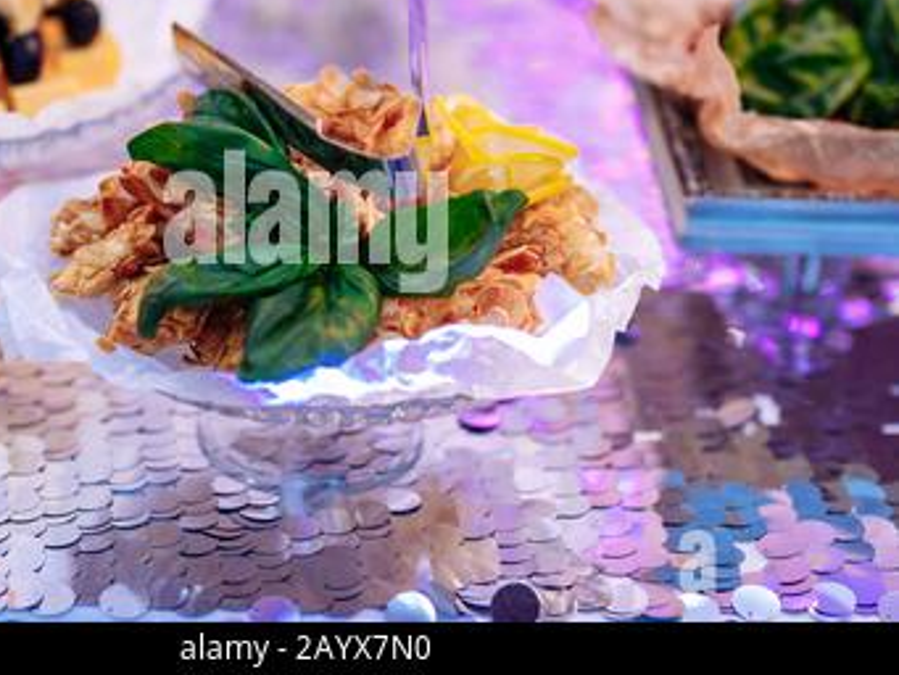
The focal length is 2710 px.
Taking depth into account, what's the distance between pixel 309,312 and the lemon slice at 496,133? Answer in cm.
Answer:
Approximately 14.9cm.
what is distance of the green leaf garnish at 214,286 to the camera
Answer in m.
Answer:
Approximately 0.998m.
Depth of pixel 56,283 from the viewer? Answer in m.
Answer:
Approximately 1.041m.
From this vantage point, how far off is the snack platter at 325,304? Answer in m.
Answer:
Approximately 0.998m.
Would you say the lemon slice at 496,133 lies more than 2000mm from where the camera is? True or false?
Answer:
False.
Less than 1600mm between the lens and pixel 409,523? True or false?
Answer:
True.
